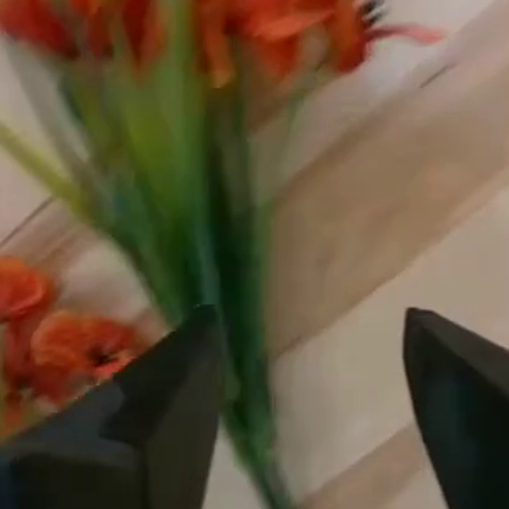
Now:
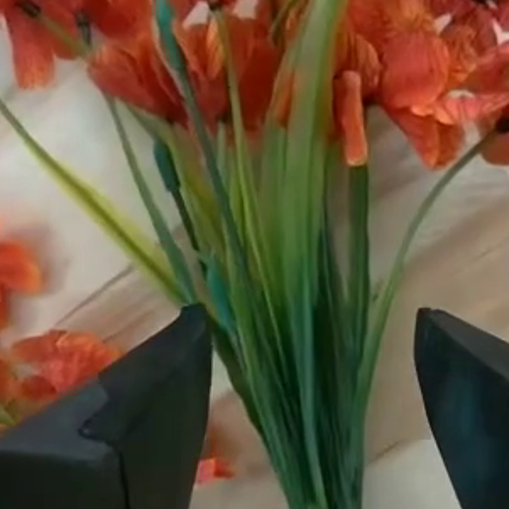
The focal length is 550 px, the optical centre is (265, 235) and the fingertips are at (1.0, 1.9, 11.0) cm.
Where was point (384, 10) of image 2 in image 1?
out of view
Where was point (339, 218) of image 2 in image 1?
[225, 140]
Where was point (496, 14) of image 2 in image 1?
out of view
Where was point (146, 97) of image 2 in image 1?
[41, 37]
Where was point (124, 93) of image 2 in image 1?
[21, 35]
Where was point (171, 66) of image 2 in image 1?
[57, 7]
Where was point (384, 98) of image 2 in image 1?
[240, 23]
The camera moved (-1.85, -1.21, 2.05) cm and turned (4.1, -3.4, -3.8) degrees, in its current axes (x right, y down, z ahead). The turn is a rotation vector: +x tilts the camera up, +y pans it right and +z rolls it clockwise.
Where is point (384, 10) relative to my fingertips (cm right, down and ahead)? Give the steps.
Same point in image 1: out of view, so can't triangulate
Depth ≈ 10.7 cm
Right of the camera = (x − centre x) × depth / focal length = (384 − 265) × 10.7 / 550 = 2.3 cm
Down from the camera = (y − centre y) × depth / focal length = (10 − 235) × 10.7 / 550 = -4.4 cm
Offset = (right, down, depth) − fingertips = (2.3, -4.4, 10.7) − (1.0, 1.9, 11.0) = (1.3, -6.3, -0.3) cm
Is that point where the fingertips would close? no
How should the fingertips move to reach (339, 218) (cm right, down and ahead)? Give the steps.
Same point in image 1: (225, 140)
Lens distortion: small
With the camera's turn undone = (225, 140) rotated by (-4.1, 3.4, 3.8) degrees = (263, 179)
Disparity in x = 263 − 339 = -76 px
Pixels from centre = 263 − 265 = -2 px
Depth = (focal length × move right − pixels from centre × move ahead) / disparity = (550 × (-1.85) − (-2) × 2.05) / (-76) = (-1017.5 − (-4.1)) / (-76) = -1013.4 / (-76) = 13.3 cm
Right of the camera = (x − centre x) × depth / focal length = (339 − 265) × 13.3 / 550 = 1.8 cm
Down from the camera = (y − centre y) × depth / focal length = (218 − 235) × 13.3 / 550 = -0.4 cm
Offset = (right, down, depth) − fingertips = (1.8, -0.4, 13.3) − (1.0, 1.9, 11.0) = (0.8, -2.3, 2.3) cm
Is that point where the fingertips would close? no
